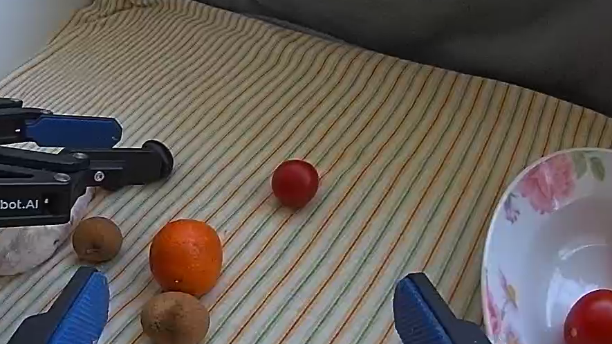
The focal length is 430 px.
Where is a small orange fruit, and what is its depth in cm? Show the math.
Pixel: (184, 251)
Opposite edges: (149, 250), (221, 262)
Size in pixels = √((221 − 149)² + (262 − 250)²) = 73 px
Actual size ≈ 3.4 cm
Depth = focal length × actual size / size in pixels = 430 × 3.4 / 73 = 20.0 cm
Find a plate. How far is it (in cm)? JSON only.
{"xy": [557, 223], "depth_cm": 17.4}
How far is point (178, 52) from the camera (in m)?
0.360
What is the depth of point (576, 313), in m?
0.134
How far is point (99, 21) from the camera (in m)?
0.428
